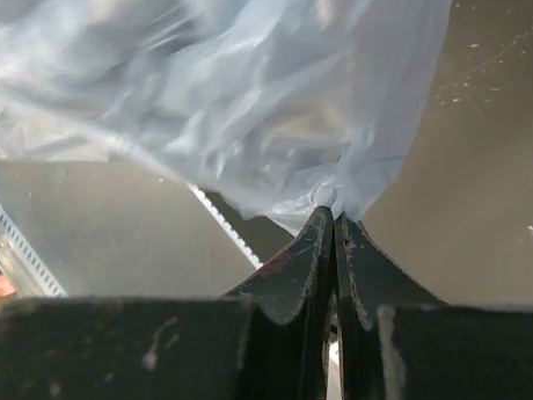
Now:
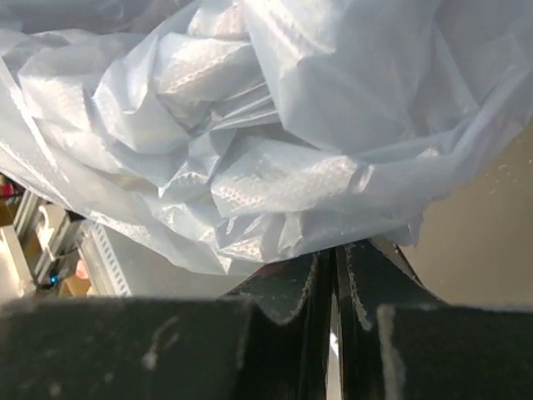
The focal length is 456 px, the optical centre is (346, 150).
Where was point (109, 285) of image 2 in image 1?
[40, 291]
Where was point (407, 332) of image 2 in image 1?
on the gripper
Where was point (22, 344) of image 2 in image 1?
on the gripper
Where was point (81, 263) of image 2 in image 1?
out of view
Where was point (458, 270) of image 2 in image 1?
[387, 205]
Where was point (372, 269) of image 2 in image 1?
on the gripper
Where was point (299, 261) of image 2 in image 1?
on the gripper
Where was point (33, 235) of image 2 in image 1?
out of view
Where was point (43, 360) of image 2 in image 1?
on the gripper
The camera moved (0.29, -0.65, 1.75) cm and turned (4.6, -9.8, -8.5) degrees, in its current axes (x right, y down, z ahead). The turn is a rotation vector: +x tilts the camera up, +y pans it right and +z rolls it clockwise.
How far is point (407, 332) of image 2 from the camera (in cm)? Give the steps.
In image 1: it moves with the camera, so can't triangulate
Depth ≈ 3.2 cm
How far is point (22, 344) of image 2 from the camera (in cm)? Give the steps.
In image 1: it moves with the camera, so can't triangulate
Depth ≈ 3.1 cm
